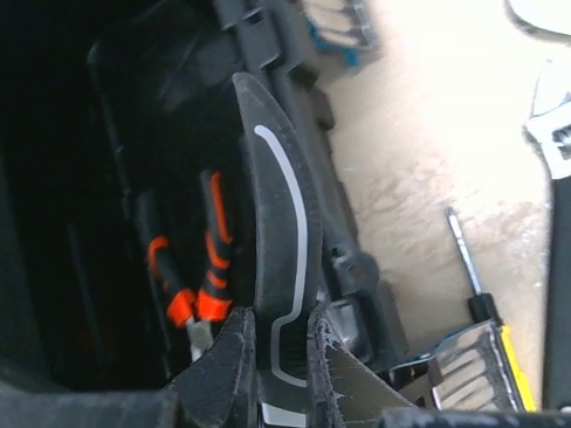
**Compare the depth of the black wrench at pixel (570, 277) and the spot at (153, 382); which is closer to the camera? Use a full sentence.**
Looking at the black wrench at pixel (570, 277) and the spot at (153, 382), what sits nearer the lens is the black wrench at pixel (570, 277).

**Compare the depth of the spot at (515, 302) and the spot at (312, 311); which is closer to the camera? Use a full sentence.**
Looking at the spot at (515, 302) and the spot at (312, 311), what sits nearer the lens is the spot at (312, 311).

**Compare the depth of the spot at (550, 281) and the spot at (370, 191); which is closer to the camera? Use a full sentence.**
Looking at the spot at (550, 281) and the spot at (370, 191), what sits nearer the lens is the spot at (550, 281).

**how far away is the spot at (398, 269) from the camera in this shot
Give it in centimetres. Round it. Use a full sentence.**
The image puts the spot at (398, 269) at a depth of 29 cm.

